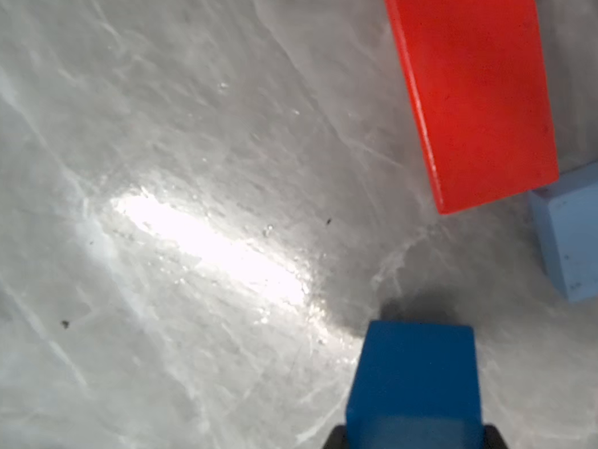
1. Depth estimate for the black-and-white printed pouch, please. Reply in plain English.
The camera can't see the black-and-white printed pouch from here.
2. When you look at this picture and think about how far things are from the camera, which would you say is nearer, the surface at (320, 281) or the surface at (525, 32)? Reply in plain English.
Going with the surface at (525, 32).
